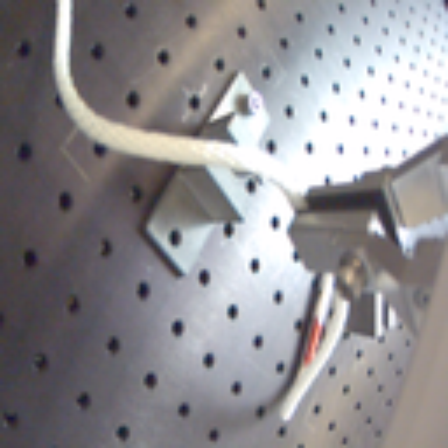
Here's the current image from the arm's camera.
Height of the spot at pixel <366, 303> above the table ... 20 millimeters
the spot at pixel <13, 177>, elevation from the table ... 0 millimeters
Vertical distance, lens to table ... 164 millimeters
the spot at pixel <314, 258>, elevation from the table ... 77 millimeters
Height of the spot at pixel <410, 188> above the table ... 110 millimeters
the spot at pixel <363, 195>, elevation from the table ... 95 millimeters
